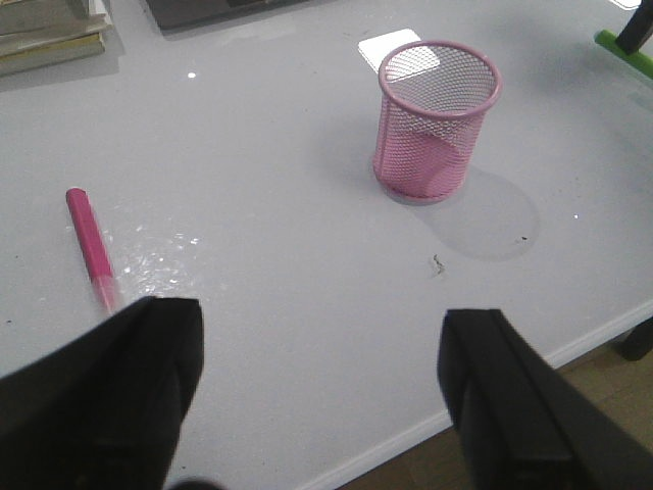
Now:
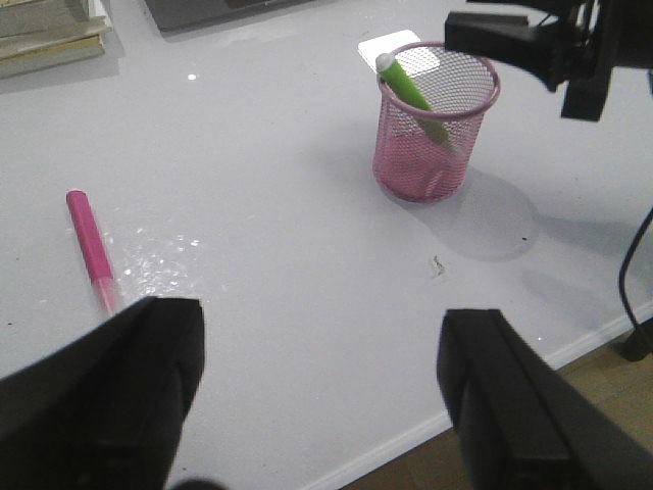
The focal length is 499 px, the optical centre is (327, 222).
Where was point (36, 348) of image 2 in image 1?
[35, 346]
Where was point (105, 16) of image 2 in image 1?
[105, 14]
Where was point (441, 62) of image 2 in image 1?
[442, 62]
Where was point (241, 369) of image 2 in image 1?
[240, 367]
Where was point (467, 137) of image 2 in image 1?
[468, 136]
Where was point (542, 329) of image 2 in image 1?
[541, 328]
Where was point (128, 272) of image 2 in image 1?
[127, 270]
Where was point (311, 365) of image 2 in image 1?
[311, 364]
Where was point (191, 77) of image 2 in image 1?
[191, 75]
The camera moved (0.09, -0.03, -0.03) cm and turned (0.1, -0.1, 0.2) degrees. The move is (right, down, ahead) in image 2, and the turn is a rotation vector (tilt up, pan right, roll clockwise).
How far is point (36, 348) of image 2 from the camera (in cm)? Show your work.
Match in image 1: (35, 346)
Lens distortion: small
Without the rotation = (35, 346) rotated by (-0.1, 0.1, -0.2) degrees = (36, 348)
Shift in x = 36 - 36 = 0 px, too small to triangulate
Estimated depth ≈ 34.5 cm
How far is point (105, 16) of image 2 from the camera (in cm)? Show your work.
Match in image 1: (105, 14)
Lens distortion: small
Without the rotation = (105, 14) rotated by (-0.1, 0.1, -0.2) degrees = (105, 16)
Shift in x = 105 - 105 = 0 px, too small to triangulate
Estimated depth ≈ 53.0 cm
